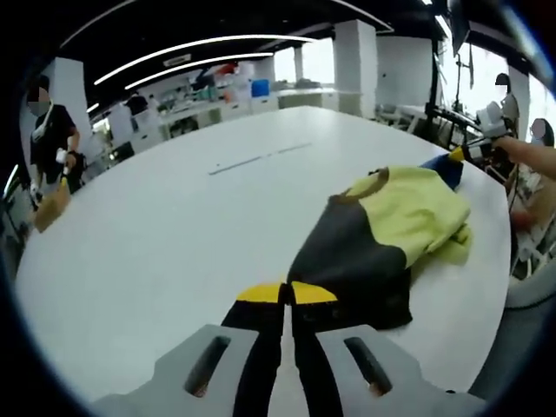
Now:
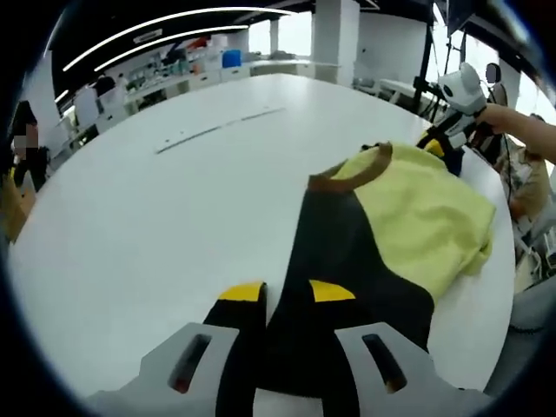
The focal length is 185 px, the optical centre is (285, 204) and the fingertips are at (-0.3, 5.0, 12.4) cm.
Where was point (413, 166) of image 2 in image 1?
[406, 182]
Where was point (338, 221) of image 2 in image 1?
[347, 224]
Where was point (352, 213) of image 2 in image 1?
[357, 218]
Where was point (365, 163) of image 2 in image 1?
[368, 184]
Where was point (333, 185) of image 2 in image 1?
[344, 199]
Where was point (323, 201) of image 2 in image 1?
[335, 211]
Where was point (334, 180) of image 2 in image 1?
[346, 196]
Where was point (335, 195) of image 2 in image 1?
[344, 205]
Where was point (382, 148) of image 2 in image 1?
[381, 172]
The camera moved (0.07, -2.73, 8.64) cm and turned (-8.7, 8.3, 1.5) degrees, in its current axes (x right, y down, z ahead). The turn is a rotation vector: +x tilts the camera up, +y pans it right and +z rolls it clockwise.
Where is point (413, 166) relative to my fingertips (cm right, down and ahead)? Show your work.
Same point in image 1: (406, 182)
Lens distortion: noticeable, but triangulation still works here
Without the rotation = (406, 182) rotated by (8.7, -8.3, -1.5) degrees = (373, 153)
Parallax in x = 373 - 413 = -40 px
Pixels from centre = 373 - 285 = 88 px
Depth = (focal length * move right - pixels from centre * move ahead) / parallax = (185 * 0.07 - 88 * 8.64) / (-40) = (12.95 - 760.32) / (-40) = -747.37 / (-40) = 18.7 cm
Right of the camera ≈ 16.0 cm
Down from the camera ≈ -4.8 cm
From the fingertips = (right, down, depth) - fingertips = (16.0, -4.8, 18.7) - (-0.3, 5.0, 12.4) = (16.3, -9.8, 6.3) cm
Between the fingers? no
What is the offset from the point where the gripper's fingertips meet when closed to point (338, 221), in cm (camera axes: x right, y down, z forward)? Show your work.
Same point in image 1: (347, 224)
Lens distortion: small
Without the rotation = (347, 224) rotated by (8.7, -8.3, -1.5) degrees = (318, 194)
Parallax in y = 194 - 221 = -27 px
Pixels from centre = 194 - 204 = -10 px
Depth = (focal length * move down - pixels from centre * move ahead) / parallax = (185 * (-2.73) - (-10) * 8.64) / (-27) = (-505.05 - (-86.4)) / (-27) = -418.65 / (-27) = 15.5 cm
Right of the camera ≈ 4.6 cm
Down from the camera ≈ 1.5 cm
From the fingertips = (right, down, depth) - fingertips = (4.6, 1.5, 15.5) - (-0.3, 5.0, 12.4) = (4.9, -3.5, 3.1) cm
Between the fingers? no
